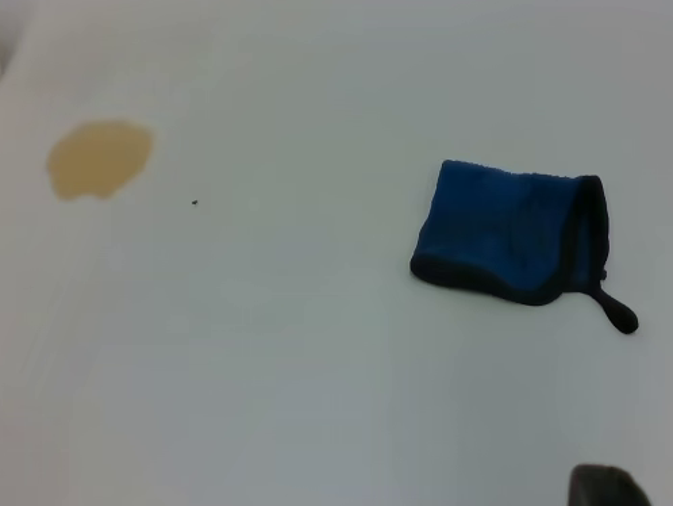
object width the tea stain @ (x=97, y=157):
7 cm
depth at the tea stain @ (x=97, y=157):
62 cm
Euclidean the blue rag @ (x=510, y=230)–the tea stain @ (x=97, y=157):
31 cm
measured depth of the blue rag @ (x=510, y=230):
58 cm
